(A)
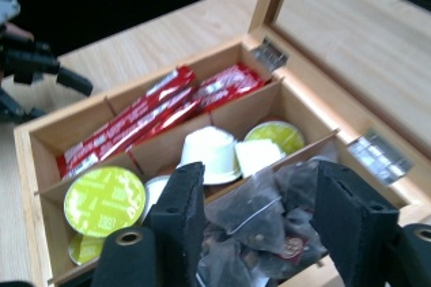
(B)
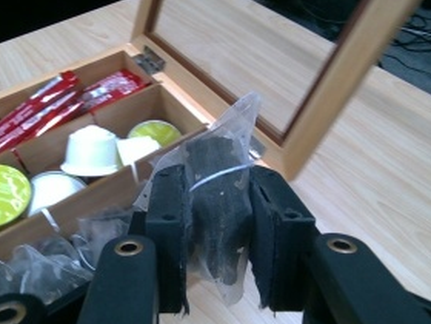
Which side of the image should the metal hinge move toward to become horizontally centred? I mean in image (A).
left
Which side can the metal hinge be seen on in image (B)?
left
